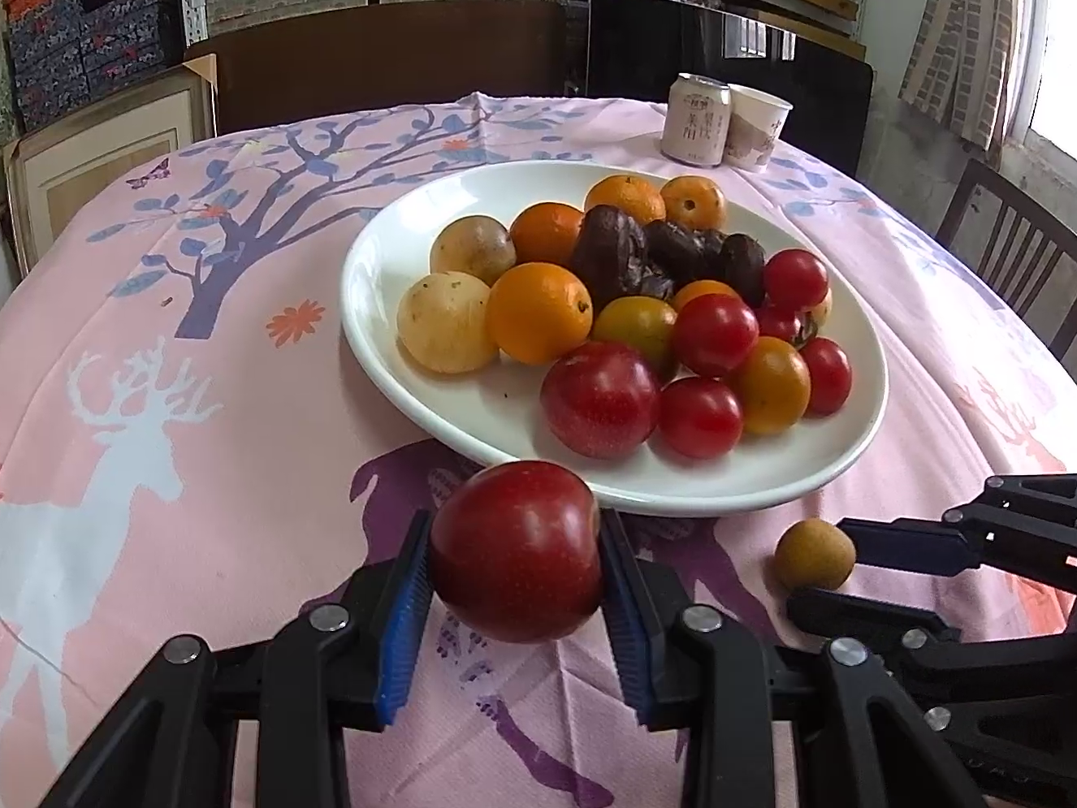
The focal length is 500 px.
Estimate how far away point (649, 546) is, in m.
0.16
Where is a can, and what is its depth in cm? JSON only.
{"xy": [696, 117], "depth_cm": 40.3}
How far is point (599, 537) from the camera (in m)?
0.11
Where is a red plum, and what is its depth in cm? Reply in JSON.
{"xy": [517, 551], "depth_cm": 9.2}
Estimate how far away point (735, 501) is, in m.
0.13
